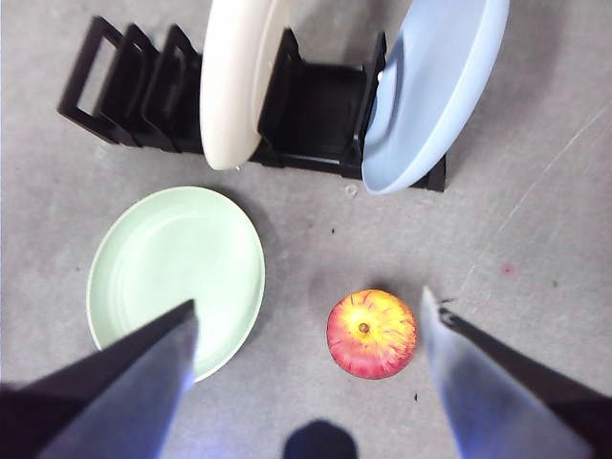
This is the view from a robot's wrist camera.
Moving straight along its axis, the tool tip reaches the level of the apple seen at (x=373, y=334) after 16.1 centimeters.
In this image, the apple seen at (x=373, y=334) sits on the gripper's right.
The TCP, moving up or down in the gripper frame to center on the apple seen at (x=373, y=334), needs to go 12.2 centimeters down.
